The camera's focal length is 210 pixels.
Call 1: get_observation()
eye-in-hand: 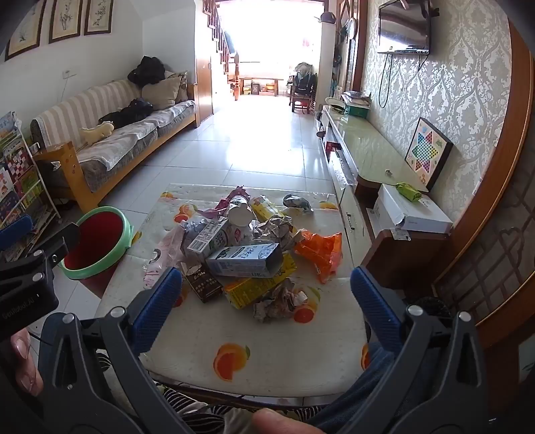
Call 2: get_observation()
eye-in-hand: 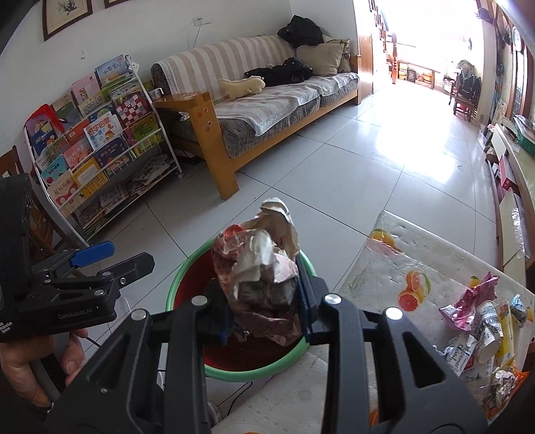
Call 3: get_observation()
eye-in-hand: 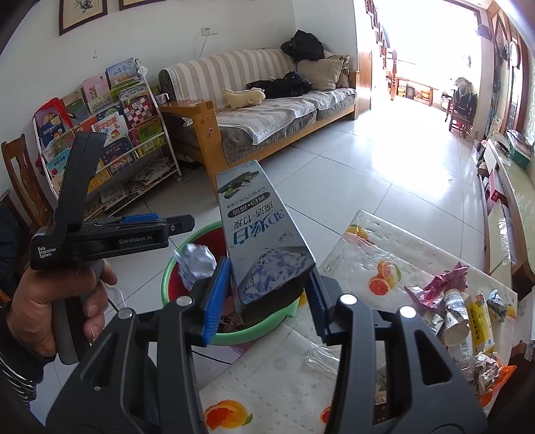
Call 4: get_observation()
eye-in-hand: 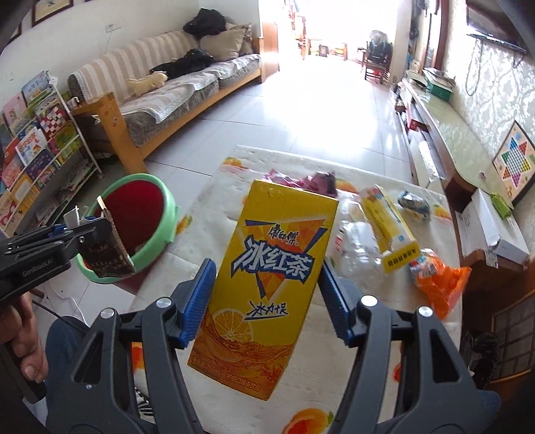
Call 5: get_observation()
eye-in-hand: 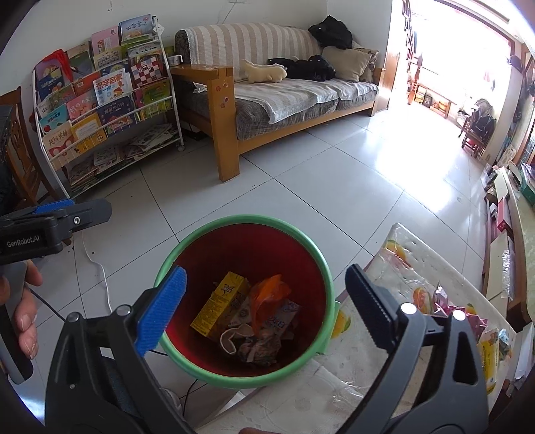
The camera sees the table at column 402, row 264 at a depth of 29.4cm.
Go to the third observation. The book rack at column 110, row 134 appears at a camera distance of 98.3cm.
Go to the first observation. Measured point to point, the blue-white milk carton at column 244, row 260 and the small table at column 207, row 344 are 16.3cm apart.
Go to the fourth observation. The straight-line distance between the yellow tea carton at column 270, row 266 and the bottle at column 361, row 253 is 17.2cm.
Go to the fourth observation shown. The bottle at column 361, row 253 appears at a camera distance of 22.9cm.
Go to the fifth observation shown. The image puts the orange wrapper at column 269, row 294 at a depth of 30.9cm.
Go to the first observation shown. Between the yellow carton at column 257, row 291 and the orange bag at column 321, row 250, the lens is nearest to the yellow carton.
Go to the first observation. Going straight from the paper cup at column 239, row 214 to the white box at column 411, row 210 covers 62.8cm.
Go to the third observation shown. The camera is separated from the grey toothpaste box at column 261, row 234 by 12.7cm.
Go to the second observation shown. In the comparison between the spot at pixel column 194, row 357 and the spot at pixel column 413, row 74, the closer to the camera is the spot at pixel column 194, row 357.
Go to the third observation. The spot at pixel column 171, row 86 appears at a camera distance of 112.0cm.
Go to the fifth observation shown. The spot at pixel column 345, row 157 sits 129.4cm from the camera.
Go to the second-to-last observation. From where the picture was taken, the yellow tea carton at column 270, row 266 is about 10.3cm away.
